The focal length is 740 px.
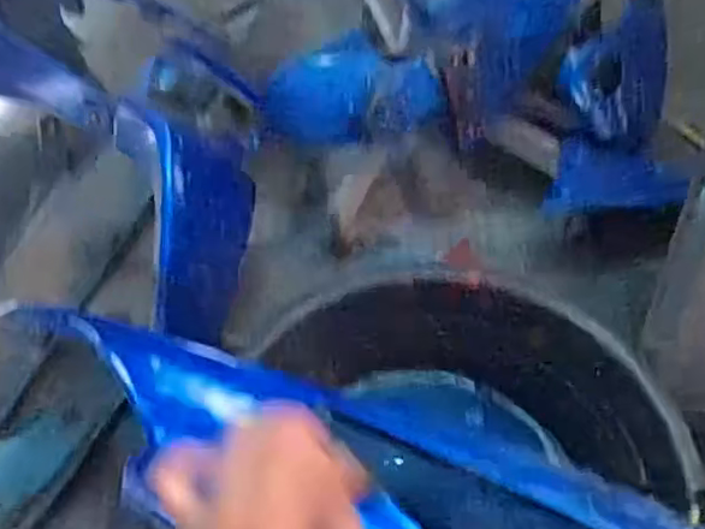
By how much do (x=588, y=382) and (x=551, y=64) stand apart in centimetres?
41.4

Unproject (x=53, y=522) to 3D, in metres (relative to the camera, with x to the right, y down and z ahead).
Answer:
(-0.284, 0.245, 0.699)

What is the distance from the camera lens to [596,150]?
0.85 metres

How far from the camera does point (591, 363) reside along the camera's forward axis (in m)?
0.55

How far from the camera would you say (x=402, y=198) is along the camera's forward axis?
0.89 m

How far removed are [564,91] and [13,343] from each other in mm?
648

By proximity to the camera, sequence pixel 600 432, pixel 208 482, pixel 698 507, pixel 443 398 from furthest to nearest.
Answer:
pixel 443 398, pixel 600 432, pixel 698 507, pixel 208 482

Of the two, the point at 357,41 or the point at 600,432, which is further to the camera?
the point at 357,41

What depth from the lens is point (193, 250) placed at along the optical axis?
70.1 centimetres

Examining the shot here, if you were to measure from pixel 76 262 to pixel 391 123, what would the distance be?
0.38 metres

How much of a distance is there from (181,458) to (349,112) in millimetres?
476

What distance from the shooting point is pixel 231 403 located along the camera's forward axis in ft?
1.55

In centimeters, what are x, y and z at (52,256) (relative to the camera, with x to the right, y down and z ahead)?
(-33.1, -0.9, 81.1)

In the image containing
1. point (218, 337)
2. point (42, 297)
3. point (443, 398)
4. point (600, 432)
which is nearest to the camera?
point (600, 432)

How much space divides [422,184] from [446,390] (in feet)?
1.04

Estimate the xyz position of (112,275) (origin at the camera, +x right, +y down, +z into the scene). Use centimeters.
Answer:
(-27.3, 1.3, 83.8)

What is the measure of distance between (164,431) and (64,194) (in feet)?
1.51

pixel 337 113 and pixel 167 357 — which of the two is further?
pixel 337 113

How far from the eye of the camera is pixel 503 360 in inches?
24.47

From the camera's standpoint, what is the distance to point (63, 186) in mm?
826

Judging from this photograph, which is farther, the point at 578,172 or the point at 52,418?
the point at 578,172

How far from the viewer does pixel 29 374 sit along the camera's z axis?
0.77m

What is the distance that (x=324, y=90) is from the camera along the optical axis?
2.511 ft
